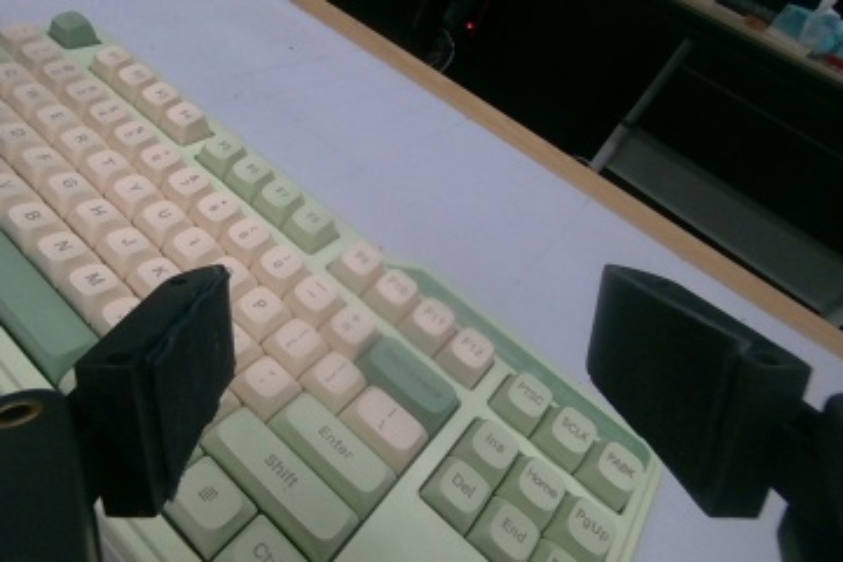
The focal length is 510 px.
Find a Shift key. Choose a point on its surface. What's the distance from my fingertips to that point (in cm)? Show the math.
Where the fingertips would meet: pixel (411, 310), depth ≈ 11.2 cm
Shift key: pixel (279, 469), depth ≈ 14.8 cm
Forward = object depth − fingertip depth = 14.8 − 11.2 = 3.6 cm
Right of the fingertips ≈ -3.6 cm
Down from the fingertips ≈ 4.9 cm
Total distance = √(forward² + right² + down²) = √(3.6² + (-3.6)² + 4.9²) = 7.1 cm
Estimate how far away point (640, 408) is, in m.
0.086
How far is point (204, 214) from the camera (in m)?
0.206
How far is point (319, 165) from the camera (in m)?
0.315
